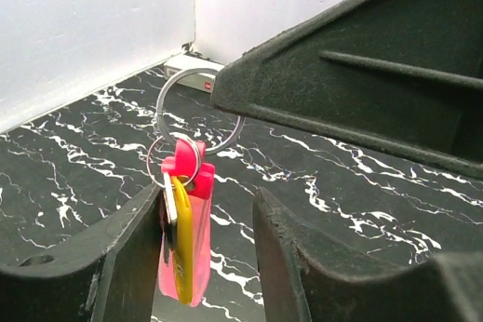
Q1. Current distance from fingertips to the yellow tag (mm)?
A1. Approximately 31 mm.

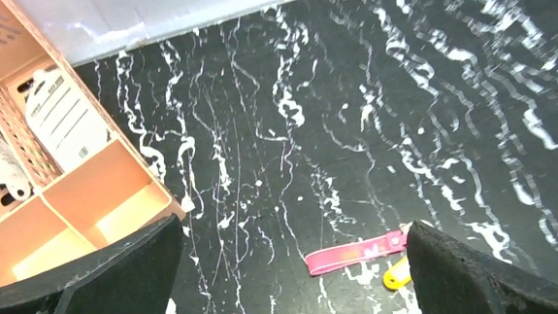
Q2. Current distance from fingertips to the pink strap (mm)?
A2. Approximately 226 mm.

